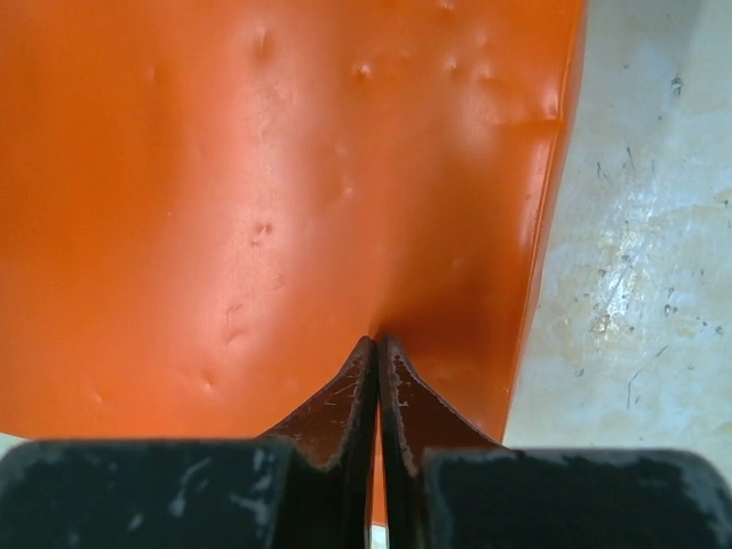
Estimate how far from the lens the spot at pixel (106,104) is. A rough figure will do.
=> Maybe 6 inches.
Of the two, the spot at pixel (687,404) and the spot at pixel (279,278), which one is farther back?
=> That's the spot at pixel (687,404).
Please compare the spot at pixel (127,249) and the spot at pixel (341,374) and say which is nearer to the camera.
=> The nearer one is the spot at pixel (341,374).
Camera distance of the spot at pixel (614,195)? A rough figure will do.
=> Roughly 7 inches from the viewpoint.
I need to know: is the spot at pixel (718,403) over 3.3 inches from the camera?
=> Yep
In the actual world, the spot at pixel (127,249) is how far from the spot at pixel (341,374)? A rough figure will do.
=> roughly 4 inches
